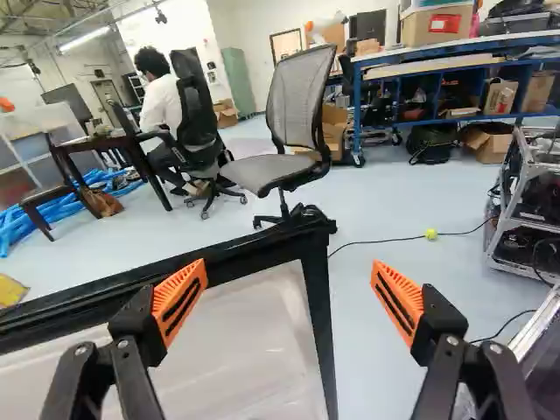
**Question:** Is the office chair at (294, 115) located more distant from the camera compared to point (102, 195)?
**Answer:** no

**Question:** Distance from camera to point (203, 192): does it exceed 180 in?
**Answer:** no

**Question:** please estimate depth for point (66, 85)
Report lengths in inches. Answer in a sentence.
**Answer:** Point (66, 85) is at a depth of 211 in.

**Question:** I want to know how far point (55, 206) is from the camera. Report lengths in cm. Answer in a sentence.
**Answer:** The z-distance from the camera to point (55, 206) is 230 cm.

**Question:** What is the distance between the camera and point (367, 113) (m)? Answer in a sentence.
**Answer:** Relative to the camera, point (367, 113) sits at a depth of 2.20 m.

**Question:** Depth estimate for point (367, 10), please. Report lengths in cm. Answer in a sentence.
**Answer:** Point (367, 10) sits 529 cm from the camera.

